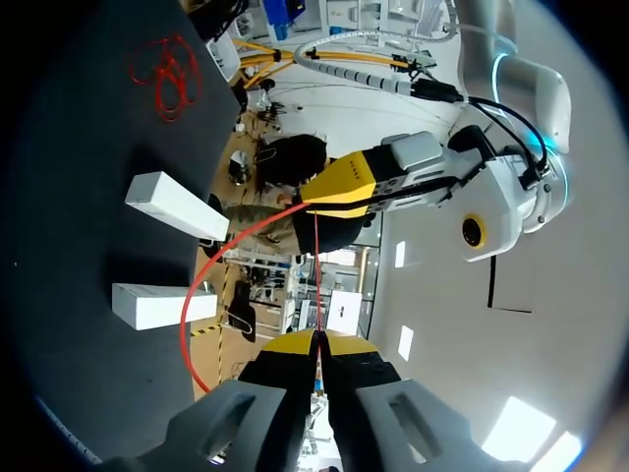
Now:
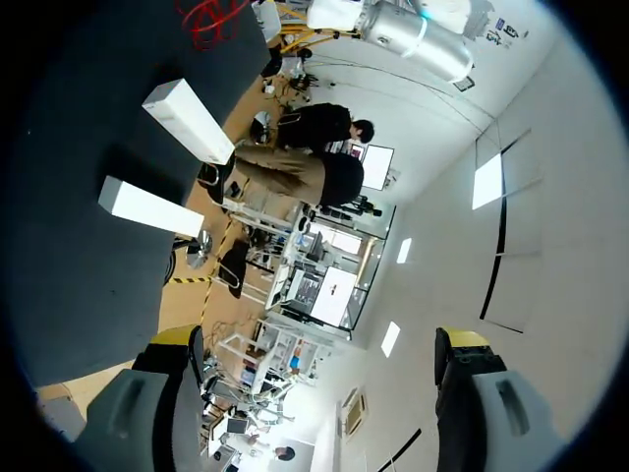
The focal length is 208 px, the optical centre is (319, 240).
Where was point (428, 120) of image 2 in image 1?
[399, 124]
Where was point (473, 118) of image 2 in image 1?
[441, 114]
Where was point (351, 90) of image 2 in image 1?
[318, 111]
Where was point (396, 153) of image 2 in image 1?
hidden
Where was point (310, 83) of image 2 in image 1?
[277, 111]
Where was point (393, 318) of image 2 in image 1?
[404, 322]
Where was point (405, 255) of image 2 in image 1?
[402, 258]
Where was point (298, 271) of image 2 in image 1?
[304, 302]
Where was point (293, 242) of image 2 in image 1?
[293, 275]
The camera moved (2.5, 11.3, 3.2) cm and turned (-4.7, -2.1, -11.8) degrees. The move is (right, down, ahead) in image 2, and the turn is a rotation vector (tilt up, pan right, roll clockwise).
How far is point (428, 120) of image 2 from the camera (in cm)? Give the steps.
Match in image 1: (399, 124)
Lens distortion: too large to triangulate
Depth ~ 230.7 cm
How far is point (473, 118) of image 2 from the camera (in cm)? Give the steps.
Match in image 1: (441, 114)
Lens distortion: too large to triangulate
Depth ~ 180.2 cm
